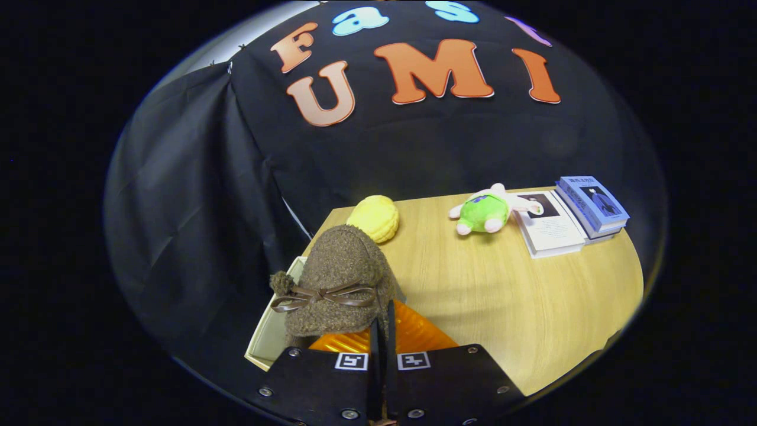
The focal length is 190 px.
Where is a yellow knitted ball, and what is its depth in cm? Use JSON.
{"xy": [375, 218], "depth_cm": 52.4}
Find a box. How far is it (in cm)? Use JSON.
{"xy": [268, 336], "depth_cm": 24.1}
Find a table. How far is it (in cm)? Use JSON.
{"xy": [502, 296], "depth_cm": 31.8}
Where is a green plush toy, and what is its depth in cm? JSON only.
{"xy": [488, 209], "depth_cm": 40.3}
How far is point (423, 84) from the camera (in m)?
0.494
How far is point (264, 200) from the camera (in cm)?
83.5
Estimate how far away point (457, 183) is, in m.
0.727
